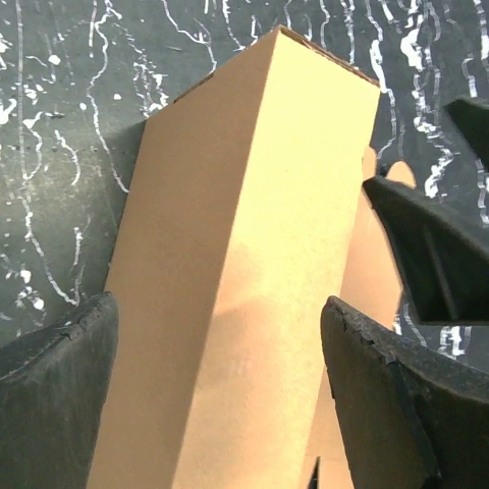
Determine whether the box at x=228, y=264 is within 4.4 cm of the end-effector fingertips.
Yes
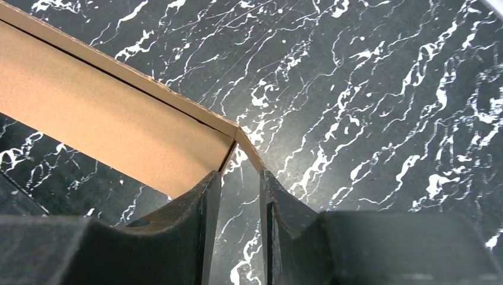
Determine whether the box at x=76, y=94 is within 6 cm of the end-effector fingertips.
No
